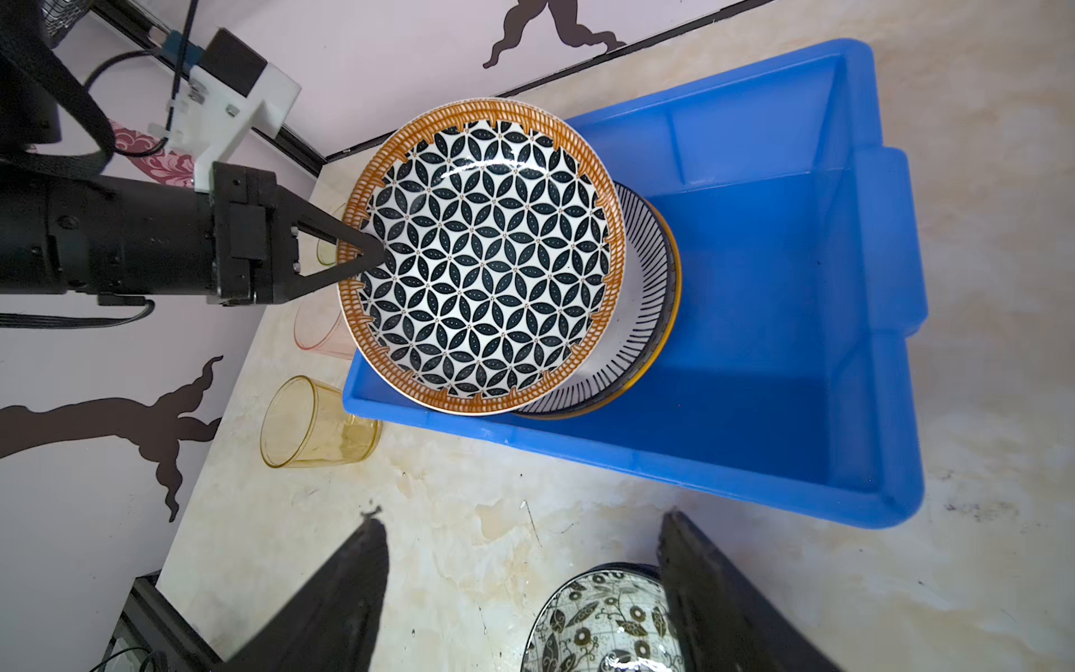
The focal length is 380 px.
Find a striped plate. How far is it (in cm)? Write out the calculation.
Position in the image: (632, 341)
Edges: (573, 416), (661, 216)
Span in pixels = sqrt((661 - 573)**2 + (416 - 216)**2) = 219 px
Real span ~ 15.4 cm
Distance from the camera = focal length * real span / span in pixels = 380 * 15.4 / 219 = 26.7 cm
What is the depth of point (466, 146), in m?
0.286
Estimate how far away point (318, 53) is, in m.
0.577
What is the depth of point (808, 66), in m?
0.223
